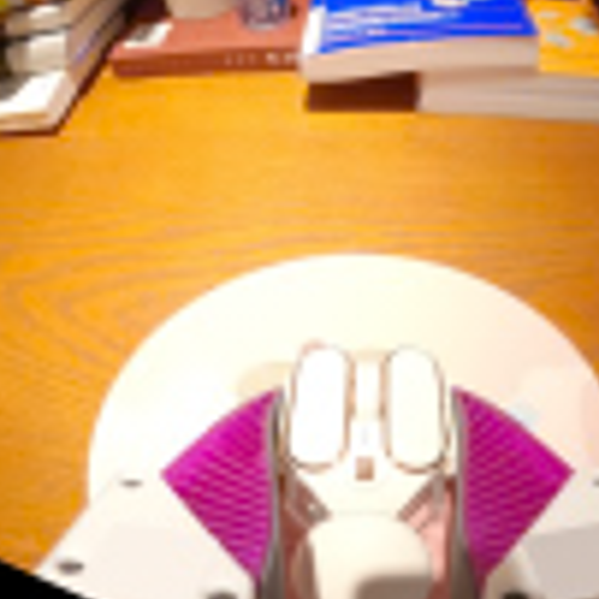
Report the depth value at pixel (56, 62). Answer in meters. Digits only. 0.329
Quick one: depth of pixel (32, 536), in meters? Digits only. 0.198
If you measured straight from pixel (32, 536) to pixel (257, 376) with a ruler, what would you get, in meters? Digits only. 0.139
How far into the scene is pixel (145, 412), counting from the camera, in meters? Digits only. 0.226
